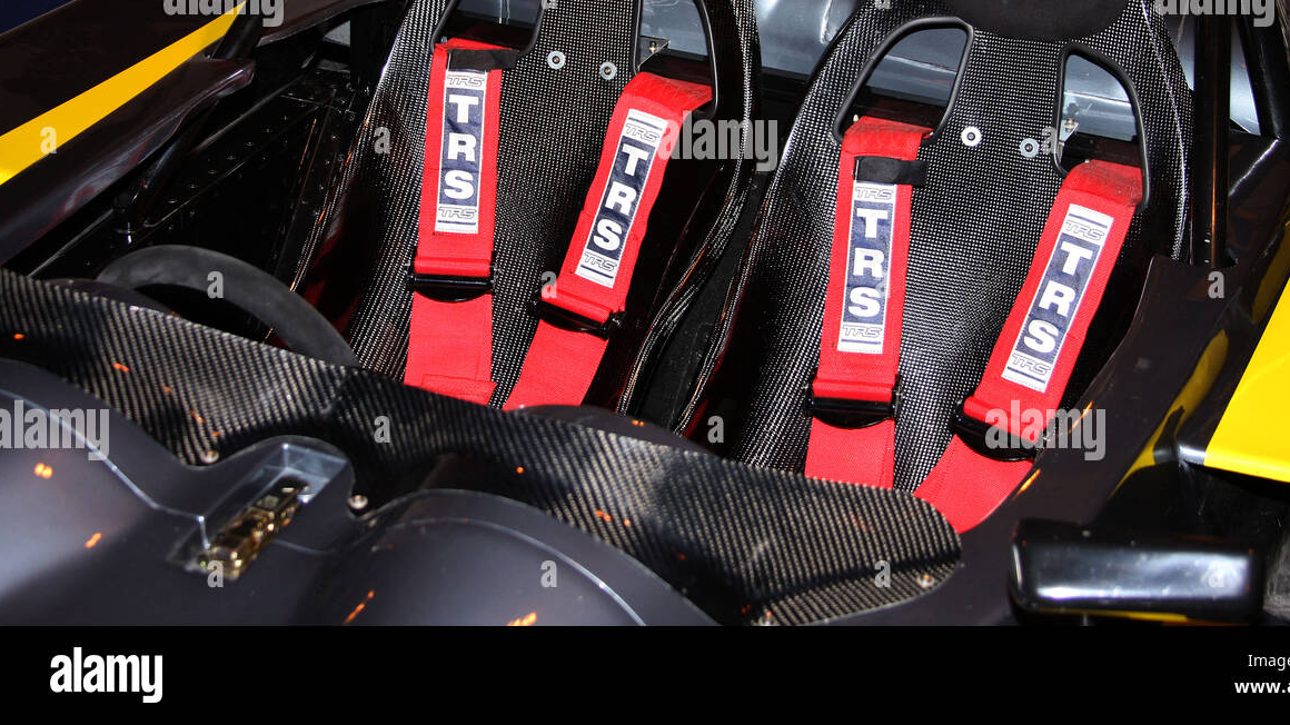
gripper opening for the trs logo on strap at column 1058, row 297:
0.05 meters
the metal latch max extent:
0.12 meters
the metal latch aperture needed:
0.04 meters
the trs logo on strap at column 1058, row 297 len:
0.21 meters
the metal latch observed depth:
1.80 meters
